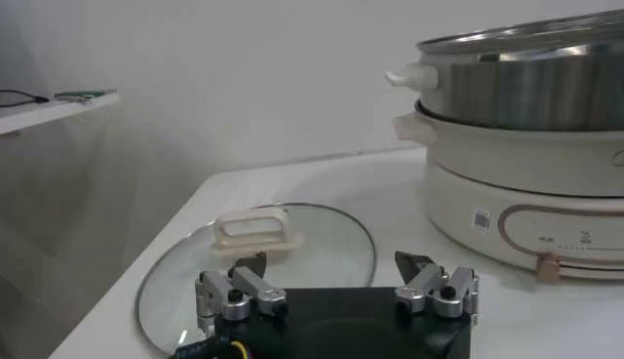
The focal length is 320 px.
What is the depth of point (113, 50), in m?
0.64
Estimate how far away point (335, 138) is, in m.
0.69
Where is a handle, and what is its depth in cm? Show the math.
Location: (414, 129)
Opposite edges: (413, 140), (419, 115)
Span in the image = sqrt((419 - 413)^2 + (140 - 115)^2) = 26 px
True span ≈ 3.0 cm
Distance = focal length * true span / span in the image = 320 * 3.0 / 26 = 36.9 cm
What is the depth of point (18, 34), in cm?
64.1
